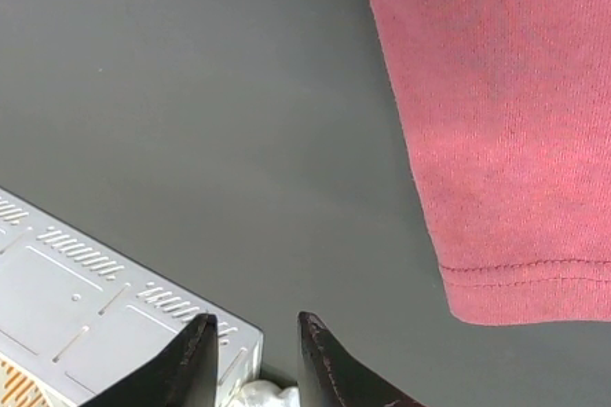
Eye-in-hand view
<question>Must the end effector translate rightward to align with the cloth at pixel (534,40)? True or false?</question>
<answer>true</answer>
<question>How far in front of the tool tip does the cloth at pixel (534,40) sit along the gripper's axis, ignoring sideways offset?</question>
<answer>approx. 39 millimetres</answer>
